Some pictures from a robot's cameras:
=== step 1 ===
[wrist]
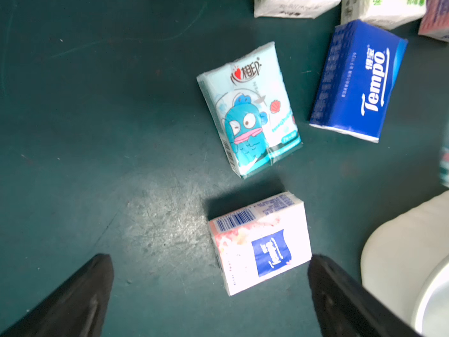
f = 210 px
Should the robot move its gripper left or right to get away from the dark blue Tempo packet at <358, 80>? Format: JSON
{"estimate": "left"}
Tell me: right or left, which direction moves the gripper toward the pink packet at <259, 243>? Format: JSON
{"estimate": "right"}
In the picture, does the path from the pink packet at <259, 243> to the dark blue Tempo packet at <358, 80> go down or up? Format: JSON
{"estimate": "up"}
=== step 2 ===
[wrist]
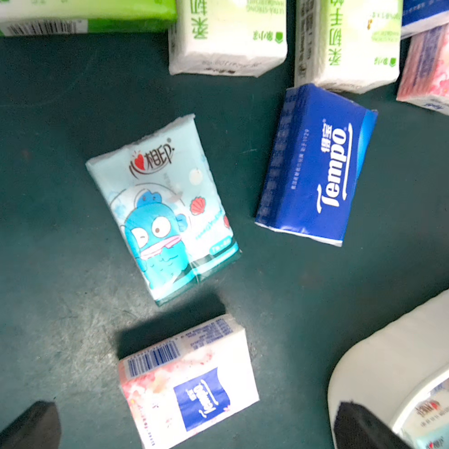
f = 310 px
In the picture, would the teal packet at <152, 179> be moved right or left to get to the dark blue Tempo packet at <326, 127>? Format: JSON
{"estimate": "right"}
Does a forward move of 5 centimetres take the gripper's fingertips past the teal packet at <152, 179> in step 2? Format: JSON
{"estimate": false}
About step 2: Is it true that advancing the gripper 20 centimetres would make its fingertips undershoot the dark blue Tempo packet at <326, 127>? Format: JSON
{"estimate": false}
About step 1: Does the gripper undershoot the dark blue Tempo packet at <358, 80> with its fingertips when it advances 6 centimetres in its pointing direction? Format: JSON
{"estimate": true}
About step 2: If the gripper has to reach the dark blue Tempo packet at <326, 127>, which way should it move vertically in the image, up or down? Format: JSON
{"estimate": "up"}
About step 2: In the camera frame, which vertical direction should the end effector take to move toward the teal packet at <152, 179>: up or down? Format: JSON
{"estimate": "up"}
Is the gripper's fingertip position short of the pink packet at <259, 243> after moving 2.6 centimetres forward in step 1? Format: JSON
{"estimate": true}
